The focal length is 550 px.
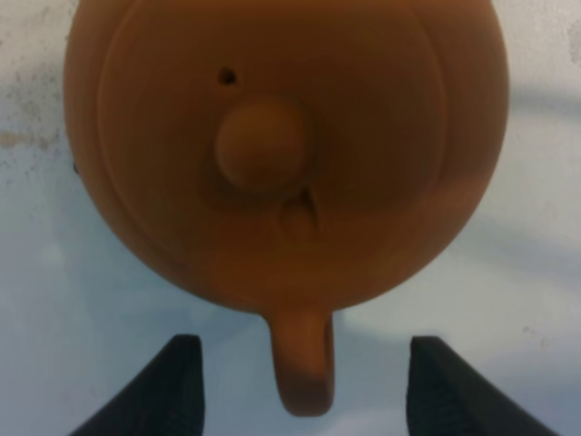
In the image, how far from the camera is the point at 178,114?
8.9cm

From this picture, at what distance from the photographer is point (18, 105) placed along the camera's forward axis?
0.521ft

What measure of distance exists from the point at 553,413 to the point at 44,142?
175mm

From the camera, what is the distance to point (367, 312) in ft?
0.555

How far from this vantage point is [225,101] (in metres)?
0.088

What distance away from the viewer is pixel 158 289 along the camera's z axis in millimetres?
173

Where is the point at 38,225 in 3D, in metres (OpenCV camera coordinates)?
(-0.078, 0.001, 0.170)

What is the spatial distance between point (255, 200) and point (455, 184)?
0.120ft

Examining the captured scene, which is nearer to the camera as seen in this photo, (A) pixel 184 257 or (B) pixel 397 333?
(A) pixel 184 257

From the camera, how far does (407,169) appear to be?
94mm

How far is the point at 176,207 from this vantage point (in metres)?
0.096

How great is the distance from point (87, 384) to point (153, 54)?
0.135m

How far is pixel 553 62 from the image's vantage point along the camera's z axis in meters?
0.143

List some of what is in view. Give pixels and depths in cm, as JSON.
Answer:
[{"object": "brown teapot", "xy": [272, 137], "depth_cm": 8.6}]

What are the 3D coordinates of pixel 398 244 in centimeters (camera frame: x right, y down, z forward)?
(1.9, 0.4, 10.1)

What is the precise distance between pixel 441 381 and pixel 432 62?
0.055 m
